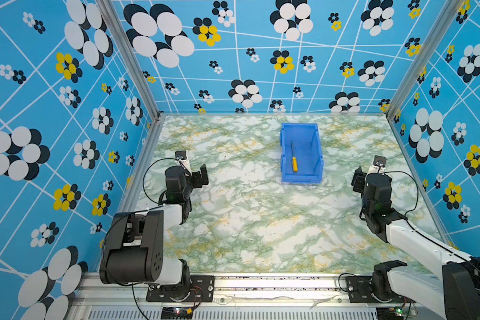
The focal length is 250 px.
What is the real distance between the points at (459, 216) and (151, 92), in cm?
133.0
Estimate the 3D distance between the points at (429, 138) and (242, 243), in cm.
84.0
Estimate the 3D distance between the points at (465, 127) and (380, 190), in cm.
44.8
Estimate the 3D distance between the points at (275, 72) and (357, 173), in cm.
55.5
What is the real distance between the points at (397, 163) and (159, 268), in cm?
97.9
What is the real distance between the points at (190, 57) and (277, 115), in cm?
49.3
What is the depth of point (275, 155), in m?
1.08
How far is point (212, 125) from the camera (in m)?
1.18
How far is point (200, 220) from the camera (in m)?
0.89
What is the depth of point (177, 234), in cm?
86.1
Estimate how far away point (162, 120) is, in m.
1.22
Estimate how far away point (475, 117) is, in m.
0.78
